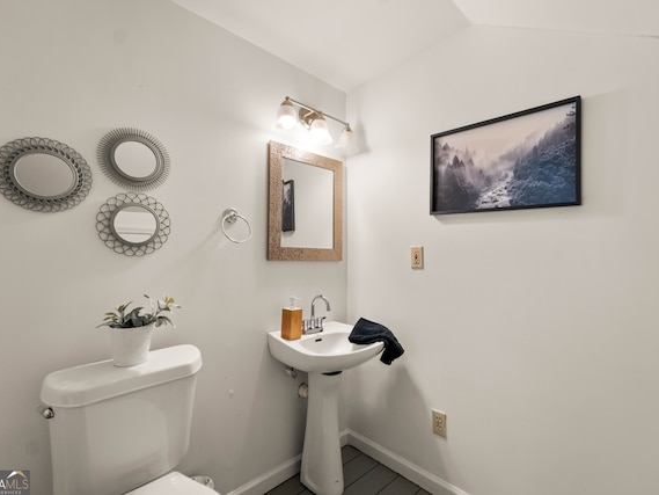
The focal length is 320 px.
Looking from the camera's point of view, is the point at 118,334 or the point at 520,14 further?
the point at 520,14

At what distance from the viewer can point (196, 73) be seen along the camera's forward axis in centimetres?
142

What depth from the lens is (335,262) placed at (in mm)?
1991

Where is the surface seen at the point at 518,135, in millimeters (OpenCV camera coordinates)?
(805, -480, 1367)

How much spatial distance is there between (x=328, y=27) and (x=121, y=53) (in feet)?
2.97

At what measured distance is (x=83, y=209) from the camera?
1.12m

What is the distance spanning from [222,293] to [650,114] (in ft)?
5.77

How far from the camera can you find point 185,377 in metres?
1.10

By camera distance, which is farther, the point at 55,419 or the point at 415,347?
the point at 415,347

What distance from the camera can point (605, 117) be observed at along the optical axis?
3.85 ft

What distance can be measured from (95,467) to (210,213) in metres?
0.96

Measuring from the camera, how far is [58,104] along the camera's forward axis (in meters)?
1.08

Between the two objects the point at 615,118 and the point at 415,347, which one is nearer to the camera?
the point at 615,118

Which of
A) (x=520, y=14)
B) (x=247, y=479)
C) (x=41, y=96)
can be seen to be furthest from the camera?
(x=247, y=479)

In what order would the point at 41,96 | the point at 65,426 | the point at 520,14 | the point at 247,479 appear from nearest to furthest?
the point at 65,426, the point at 41,96, the point at 520,14, the point at 247,479

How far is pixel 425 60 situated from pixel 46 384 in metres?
2.08

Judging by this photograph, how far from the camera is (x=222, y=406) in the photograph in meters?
1.45

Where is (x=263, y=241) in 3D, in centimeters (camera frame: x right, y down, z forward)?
(-34, -3, 163)

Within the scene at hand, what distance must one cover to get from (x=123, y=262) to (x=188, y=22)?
3.52ft

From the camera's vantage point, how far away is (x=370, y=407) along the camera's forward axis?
1.92 meters

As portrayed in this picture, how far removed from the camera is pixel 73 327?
109cm

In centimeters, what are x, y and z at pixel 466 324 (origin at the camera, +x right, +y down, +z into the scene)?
(65, 36, 152)

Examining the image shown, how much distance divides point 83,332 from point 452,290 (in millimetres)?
1539
